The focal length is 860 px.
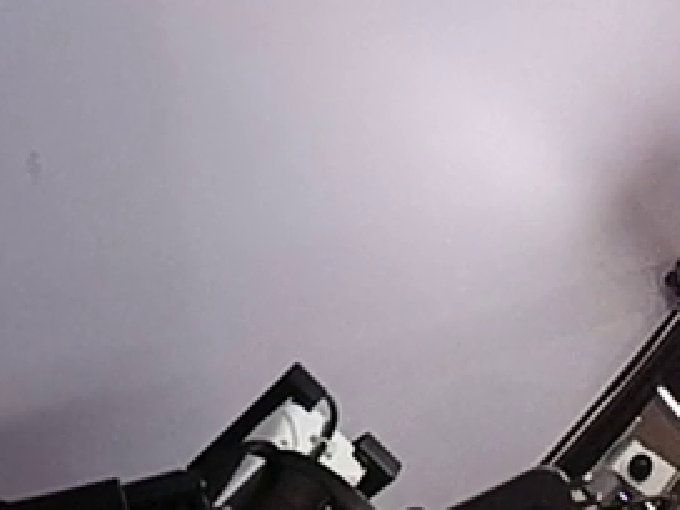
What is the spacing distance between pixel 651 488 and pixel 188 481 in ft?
2.014

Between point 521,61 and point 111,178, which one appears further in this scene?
point 521,61

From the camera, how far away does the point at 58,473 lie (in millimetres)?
687

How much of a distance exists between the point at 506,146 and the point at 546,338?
0.563 ft

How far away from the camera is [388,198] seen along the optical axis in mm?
719

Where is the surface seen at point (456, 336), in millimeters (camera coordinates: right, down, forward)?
(100, 70, 735)

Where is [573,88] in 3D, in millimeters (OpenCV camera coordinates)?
(212, -142, 742)

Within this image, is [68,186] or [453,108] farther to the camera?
[453,108]

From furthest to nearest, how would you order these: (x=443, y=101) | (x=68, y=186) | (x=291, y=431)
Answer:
1. (x=443, y=101)
2. (x=68, y=186)
3. (x=291, y=431)

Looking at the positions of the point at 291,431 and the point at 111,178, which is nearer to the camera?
the point at 291,431

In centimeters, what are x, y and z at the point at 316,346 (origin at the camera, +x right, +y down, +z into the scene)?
(-1.9, 7.6, 71.6)

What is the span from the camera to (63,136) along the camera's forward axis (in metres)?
0.673

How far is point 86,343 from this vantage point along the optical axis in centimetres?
68.6

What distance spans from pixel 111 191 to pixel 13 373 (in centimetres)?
17.5

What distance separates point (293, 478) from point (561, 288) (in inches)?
20.62

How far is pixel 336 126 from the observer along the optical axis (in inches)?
27.91

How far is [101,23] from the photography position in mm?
673

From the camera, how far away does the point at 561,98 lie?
0.740 meters

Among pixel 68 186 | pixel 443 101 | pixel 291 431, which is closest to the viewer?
pixel 291 431

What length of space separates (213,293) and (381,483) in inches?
10.52

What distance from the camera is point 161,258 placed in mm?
692

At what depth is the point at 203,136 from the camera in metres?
0.692

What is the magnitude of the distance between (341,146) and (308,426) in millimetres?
301
